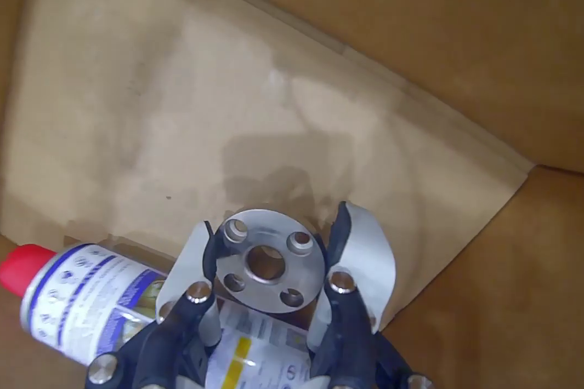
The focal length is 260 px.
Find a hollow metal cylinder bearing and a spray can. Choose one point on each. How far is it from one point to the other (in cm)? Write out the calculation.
Hollow metal cylinder bearing: pixel (272, 270), depth ~ 13.0 cm
Spray can: pixel (87, 298), depth ~ 12.9 cm
Gap in the image plane ~ 9.5 cm
Depth gap = 13.0 - 12.9 = 0.1 cm
Straight-line distance = sqrt(gap in the image plane**2 + depth gap**2) = sqrt(9.5**2 + 0.1**2) = 9.5 cm
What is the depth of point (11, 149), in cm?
17.1
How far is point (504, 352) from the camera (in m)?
0.093
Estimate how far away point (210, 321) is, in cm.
9.4
